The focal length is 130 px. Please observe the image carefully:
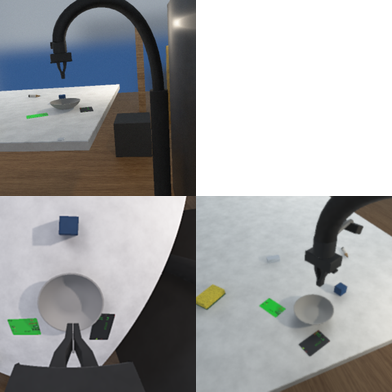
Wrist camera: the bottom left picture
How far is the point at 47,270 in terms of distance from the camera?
0.827 ft

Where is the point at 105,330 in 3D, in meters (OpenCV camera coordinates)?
(0.023, 0.097, 0.340)

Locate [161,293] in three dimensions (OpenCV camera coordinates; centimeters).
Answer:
(36.7, -0.1, 69.8)

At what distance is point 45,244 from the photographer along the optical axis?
231 mm

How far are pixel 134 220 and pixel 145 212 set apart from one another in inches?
1.38

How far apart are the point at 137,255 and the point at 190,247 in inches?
20.39

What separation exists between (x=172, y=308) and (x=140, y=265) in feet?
1.427

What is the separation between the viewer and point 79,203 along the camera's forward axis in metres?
0.213

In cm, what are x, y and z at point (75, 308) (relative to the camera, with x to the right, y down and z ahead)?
(-5.0, 3.4, 29.4)

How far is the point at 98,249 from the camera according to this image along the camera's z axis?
0.257m

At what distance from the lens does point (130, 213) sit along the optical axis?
0.784 feet

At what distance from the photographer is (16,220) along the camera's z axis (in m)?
0.197

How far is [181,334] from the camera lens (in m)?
0.487

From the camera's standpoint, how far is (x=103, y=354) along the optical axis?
0.379 metres

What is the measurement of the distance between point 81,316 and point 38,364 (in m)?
0.242

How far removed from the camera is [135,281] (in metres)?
0.301

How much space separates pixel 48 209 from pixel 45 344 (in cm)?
33.7
